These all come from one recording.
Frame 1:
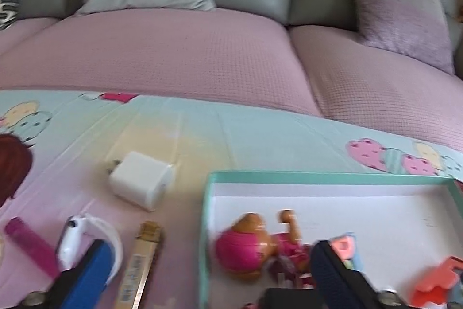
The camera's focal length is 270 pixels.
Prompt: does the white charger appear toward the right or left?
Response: left

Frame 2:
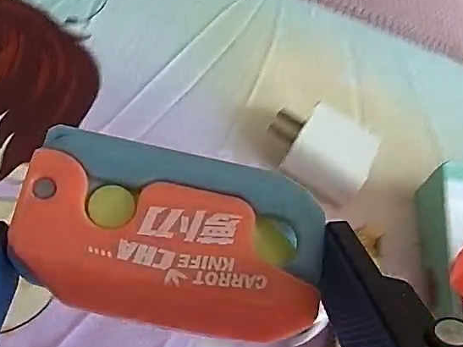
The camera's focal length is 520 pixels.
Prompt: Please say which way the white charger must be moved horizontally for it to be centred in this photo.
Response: left

